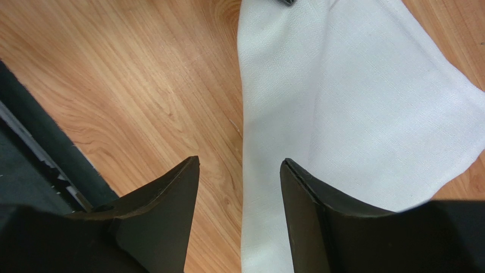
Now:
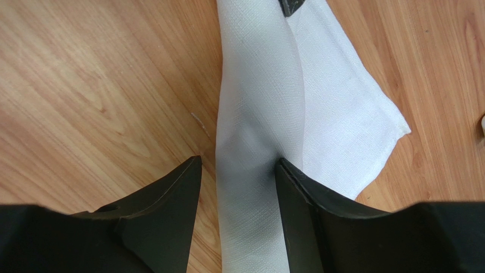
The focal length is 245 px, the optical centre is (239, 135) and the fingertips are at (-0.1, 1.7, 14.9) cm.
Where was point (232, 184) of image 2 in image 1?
[255, 183]
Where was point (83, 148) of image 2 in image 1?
[157, 139]
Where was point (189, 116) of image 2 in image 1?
[227, 121]
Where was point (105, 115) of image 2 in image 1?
[171, 118]
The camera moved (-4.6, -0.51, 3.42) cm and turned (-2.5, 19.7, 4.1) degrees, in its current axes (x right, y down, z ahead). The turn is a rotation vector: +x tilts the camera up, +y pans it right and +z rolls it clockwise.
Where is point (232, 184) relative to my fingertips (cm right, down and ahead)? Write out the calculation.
Match in image 1: (255, 183)
Lens distortion: small
With the camera's turn undone = (255, 183) rotated by (2.5, -19.7, -4.1) degrees = (172, 175)
Parallax in x = 172 - 232 = -60 px
Pixels from centre = 172 - 239 = -67 px
Depth = (focal length * move right - pixels from centre * move ahead) / parallax = (245 * (-4.6) - (-67) * 3.42) / (-60) = (-1127 - (-229.14)) / (-60) = -897.86 / (-60) = 15.0 cm
Right of the camera = (x - centre x) * depth / focal length = (232 - 239) * 15.0 / 245 = -0.4 cm
Down from the camera = (y - centre y) * depth / focal length = (184 - 135) * 15.0 / 245 = 3.0 cm
Offset = (right, down, depth) - fingertips = (-0.4, 3.0, 15.0) - (-0.1, 1.7, 14.9) = (-0.3, 1.3, 0.1) cm
Between the fingers? yes
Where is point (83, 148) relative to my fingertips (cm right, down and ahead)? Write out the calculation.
Match in image 1: (157, 139)
Lens distortion: small
With the camera's turn undone = (157, 139) rotated by (2.5, -19.7, -4.1) degrees = (47, 138)
Parallax in x = 47 - 83 = -36 px
Pixels from centre = 47 - 239 = -192 px
Depth = (focal length * move right - pixels from centre * move ahead) / parallax = (245 * (-4.6) - (-192) * 3.42) / (-36) = (-1127 - (-656.64)) / (-36) = -470.36 / (-36) = 13.1 cm
Right of the camera = (x - centre x) * depth / focal length = (83 - 239) * 13.1 / 245 = -8.3 cm
Down from the camera = (y - centre y) * depth / focal length = (148 - 135) * 13.1 / 245 = 0.7 cm
Offset = (right, down, depth) - fingertips = (-8.3, 0.7, 13.1) - (-0.1, 1.7, 14.9) = (-8.2, -1.0, -1.8) cm
Between the fingers? no
